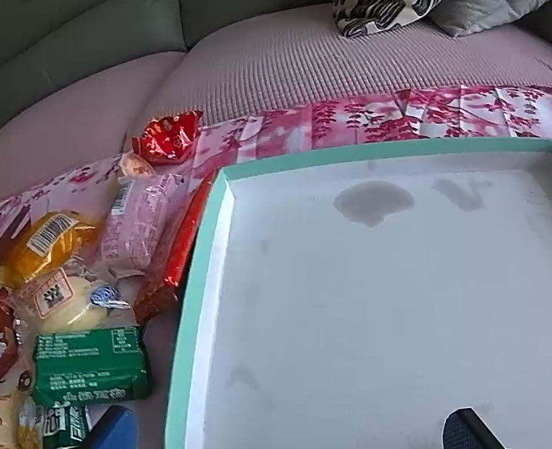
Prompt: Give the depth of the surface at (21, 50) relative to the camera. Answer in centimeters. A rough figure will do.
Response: Around 91 centimeters.

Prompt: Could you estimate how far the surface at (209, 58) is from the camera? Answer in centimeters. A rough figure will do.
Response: It's about 63 centimeters away.

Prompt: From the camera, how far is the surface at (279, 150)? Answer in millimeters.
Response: The surface at (279, 150) sits about 344 millimeters away.

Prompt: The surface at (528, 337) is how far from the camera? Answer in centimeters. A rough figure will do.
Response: It's roughly 16 centimeters from the lens.

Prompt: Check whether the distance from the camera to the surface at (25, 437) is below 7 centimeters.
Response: nope

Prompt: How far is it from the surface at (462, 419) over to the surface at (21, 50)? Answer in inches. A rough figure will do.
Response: ~54 inches

